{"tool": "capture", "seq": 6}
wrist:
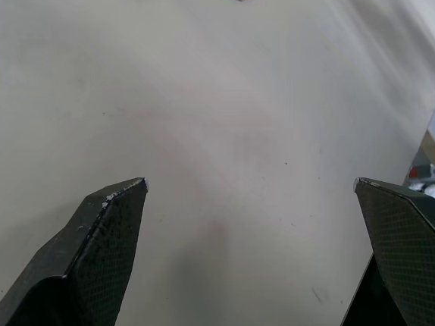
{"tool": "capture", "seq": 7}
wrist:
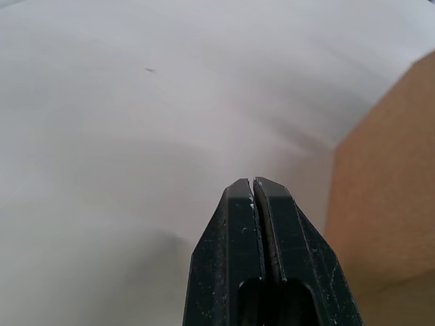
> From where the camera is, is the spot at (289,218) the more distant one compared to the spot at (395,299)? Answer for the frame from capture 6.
yep
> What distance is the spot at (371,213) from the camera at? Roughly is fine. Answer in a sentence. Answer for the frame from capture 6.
The photo places the spot at (371,213) at a depth of 9 cm.
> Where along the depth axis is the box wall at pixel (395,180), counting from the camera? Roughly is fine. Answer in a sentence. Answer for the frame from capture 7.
From the lens, the box wall at pixel (395,180) is about 10 cm away.
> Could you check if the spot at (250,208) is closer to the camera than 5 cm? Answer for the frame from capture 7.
nope
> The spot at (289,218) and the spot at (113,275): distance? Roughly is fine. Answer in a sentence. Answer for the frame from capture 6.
From the spot at (289,218) to the spot at (113,275) it is 9 cm.
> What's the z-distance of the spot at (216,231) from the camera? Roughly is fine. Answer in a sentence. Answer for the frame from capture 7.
From the look of it, the spot at (216,231) is 7 cm from the camera.
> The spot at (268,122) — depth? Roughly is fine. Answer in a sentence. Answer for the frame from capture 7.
The spot at (268,122) lies at roughly 16 cm from the camera.
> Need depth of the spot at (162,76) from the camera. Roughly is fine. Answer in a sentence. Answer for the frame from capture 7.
The depth of the spot at (162,76) is 16 cm.
